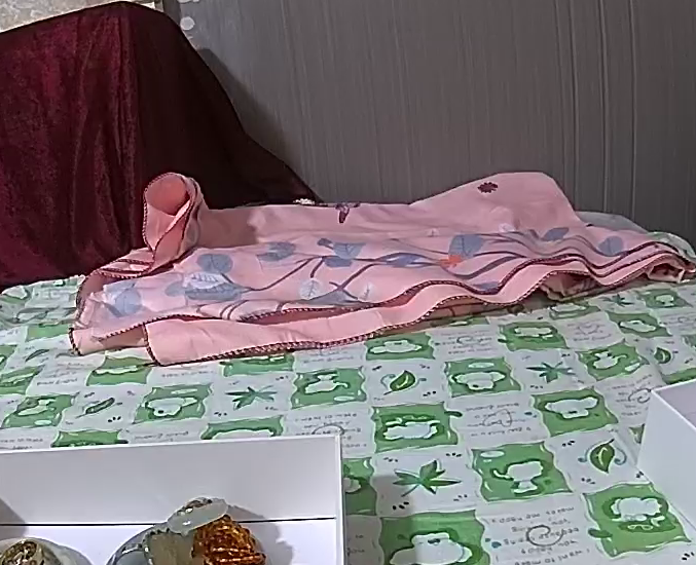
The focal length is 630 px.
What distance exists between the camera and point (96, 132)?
23.01 inches

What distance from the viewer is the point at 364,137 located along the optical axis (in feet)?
2.64

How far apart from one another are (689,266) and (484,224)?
23.5cm

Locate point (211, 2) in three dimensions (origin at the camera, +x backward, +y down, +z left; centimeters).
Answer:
(-74.9, -36.9, 16.0)

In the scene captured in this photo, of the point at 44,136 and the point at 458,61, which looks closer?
the point at 44,136

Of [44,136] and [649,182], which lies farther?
[649,182]

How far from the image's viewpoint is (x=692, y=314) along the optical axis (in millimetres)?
456

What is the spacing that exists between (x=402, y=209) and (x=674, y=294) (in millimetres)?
366

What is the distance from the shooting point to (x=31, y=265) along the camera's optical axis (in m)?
0.62

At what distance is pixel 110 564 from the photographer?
0.23 metres

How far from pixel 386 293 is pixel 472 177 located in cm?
40.2

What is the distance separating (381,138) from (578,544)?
640mm

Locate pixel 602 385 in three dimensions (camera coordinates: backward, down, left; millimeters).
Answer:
(-364, 56, -158)

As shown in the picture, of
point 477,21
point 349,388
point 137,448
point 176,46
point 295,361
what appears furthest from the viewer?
point 477,21

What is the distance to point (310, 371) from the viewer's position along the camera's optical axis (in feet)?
1.30

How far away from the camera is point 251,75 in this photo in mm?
779

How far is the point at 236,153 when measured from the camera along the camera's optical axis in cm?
77.0

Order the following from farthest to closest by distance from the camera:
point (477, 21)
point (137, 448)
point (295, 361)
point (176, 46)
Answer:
point (477, 21)
point (176, 46)
point (295, 361)
point (137, 448)

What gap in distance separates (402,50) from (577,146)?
25.5 centimetres

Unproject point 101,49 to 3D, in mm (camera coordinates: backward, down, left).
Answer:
(-565, -242, 230)

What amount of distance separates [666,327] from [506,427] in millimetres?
199

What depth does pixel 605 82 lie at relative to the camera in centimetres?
76.8
